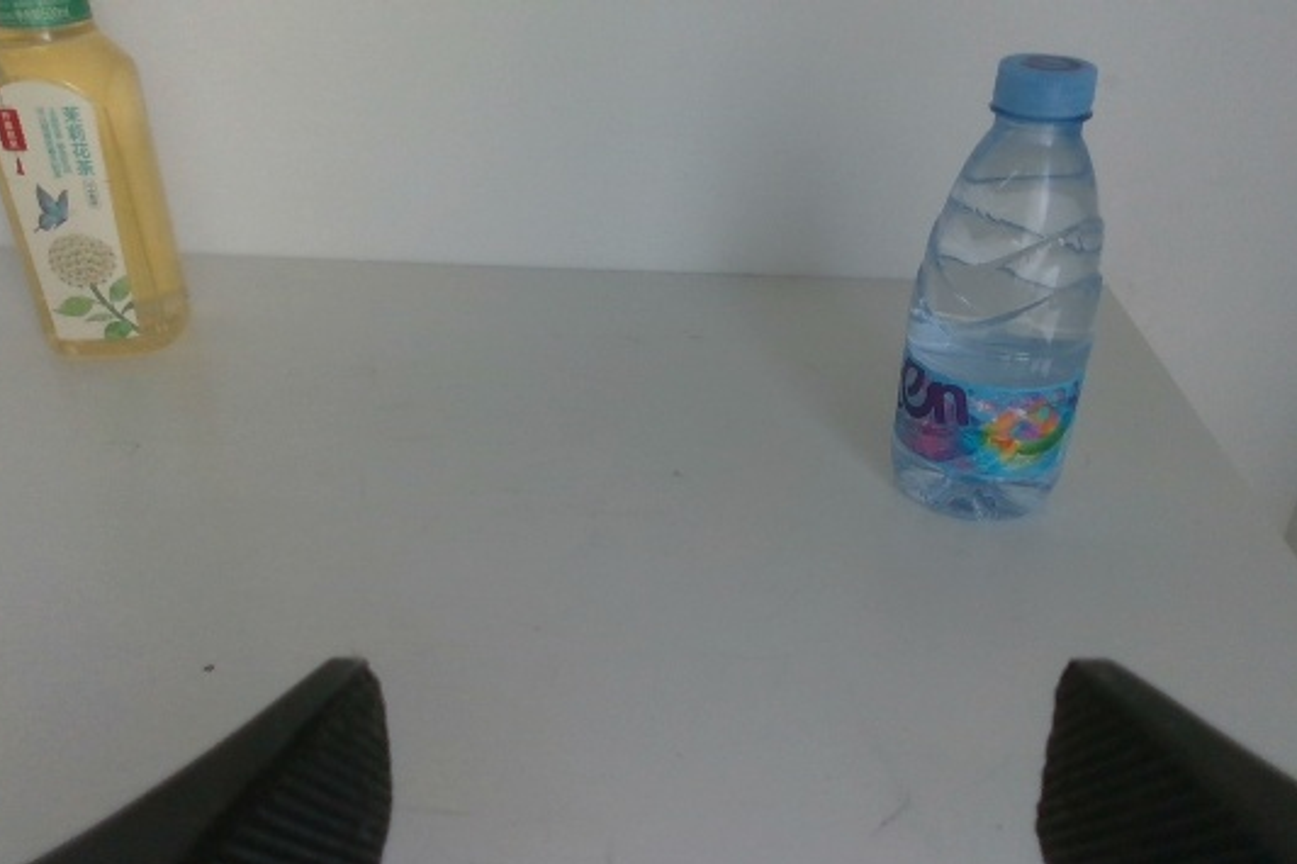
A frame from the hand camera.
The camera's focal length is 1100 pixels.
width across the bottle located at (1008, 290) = 6.2 cm
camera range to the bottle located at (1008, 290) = 38.2 cm
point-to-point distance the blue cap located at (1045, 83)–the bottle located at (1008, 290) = 7.0 cm
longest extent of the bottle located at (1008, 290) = 16.7 cm
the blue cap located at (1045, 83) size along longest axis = 3.0 cm
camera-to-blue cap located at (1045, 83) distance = 34.6 cm
